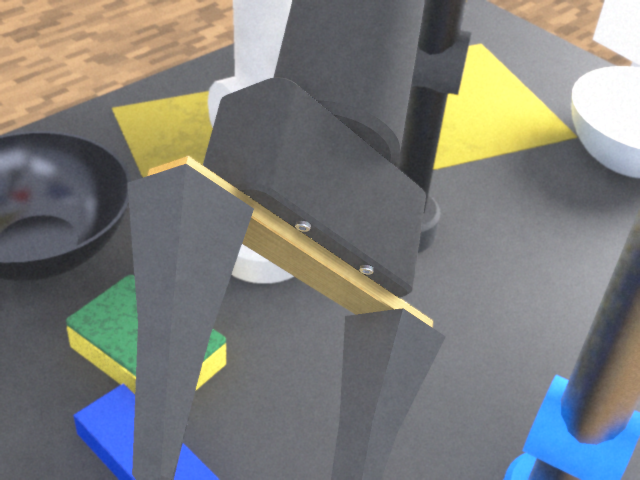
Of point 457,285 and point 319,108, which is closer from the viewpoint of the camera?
point 319,108

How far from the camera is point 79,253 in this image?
2.392 ft

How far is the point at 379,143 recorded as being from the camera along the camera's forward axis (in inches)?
12.37

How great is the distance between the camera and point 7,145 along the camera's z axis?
82.7 cm

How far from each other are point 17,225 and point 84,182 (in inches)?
2.86

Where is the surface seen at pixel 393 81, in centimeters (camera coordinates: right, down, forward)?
(2.6, -5.6, 31.6)

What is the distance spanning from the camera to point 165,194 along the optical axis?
25.5 centimetres

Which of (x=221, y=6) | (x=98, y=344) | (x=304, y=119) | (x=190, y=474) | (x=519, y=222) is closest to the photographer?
(x=304, y=119)

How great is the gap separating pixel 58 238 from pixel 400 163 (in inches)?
12.56

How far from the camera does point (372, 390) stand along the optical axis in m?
0.31

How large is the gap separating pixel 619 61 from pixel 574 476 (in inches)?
105.50

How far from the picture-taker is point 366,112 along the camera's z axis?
0.996 feet

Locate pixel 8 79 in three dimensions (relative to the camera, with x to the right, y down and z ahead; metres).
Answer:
(-0.935, -0.482, 2.663)

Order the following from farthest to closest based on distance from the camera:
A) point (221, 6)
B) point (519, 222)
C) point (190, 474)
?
point (221, 6), point (519, 222), point (190, 474)

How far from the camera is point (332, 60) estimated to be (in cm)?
30.9

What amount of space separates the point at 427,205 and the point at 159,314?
607 mm

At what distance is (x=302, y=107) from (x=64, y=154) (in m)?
0.60

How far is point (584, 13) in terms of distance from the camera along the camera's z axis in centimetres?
323.4

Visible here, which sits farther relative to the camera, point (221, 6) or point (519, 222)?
point (221, 6)

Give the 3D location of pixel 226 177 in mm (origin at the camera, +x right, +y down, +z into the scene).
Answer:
(-29, -20, 278)

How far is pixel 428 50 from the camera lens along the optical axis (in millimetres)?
699

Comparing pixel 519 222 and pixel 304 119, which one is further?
pixel 519 222

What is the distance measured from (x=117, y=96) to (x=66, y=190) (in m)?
0.19
